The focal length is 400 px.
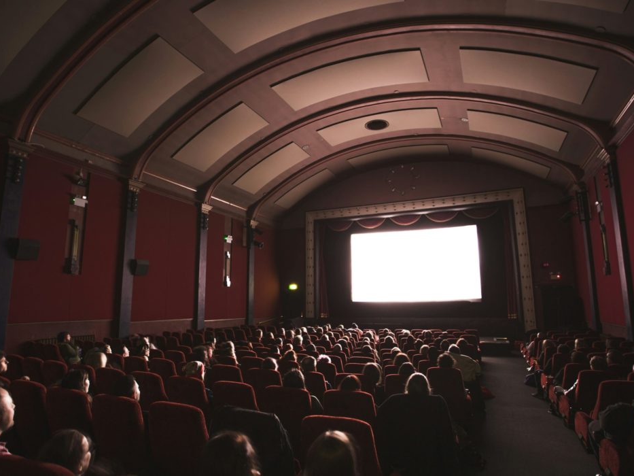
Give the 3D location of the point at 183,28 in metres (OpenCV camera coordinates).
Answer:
(-2.52, -3.94, 7.48)

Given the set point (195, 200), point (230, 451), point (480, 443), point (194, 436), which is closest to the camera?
point (230, 451)

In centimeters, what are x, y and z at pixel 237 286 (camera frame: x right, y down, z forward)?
(-291, 178, 1451)

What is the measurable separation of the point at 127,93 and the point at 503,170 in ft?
41.0

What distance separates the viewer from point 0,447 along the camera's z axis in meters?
1.97

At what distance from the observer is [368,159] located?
15728mm

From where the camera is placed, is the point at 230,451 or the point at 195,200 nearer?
the point at 230,451

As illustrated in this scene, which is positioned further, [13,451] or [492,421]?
[492,421]

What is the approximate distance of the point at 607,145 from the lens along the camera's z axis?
28.9ft

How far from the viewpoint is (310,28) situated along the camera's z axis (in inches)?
318

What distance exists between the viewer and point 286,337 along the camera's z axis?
982 centimetres

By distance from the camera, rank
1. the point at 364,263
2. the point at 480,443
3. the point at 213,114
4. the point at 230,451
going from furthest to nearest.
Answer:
1. the point at 364,263
2. the point at 213,114
3. the point at 480,443
4. the point at 230,451

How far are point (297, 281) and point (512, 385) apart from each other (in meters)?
11.0

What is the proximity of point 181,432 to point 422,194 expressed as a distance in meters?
14.3

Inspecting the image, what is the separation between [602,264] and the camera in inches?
405

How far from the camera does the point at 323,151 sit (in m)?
14.2

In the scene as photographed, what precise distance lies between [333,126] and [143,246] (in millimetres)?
6672

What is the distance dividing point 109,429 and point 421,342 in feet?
22.8

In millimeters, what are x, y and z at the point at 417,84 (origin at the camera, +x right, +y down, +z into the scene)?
(2550, -3896, 10156)

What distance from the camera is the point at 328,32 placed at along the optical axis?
8254 mm

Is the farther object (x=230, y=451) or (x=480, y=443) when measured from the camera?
(x=480, y=443)

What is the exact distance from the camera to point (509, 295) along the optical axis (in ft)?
47.1

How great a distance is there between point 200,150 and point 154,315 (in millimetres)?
4766
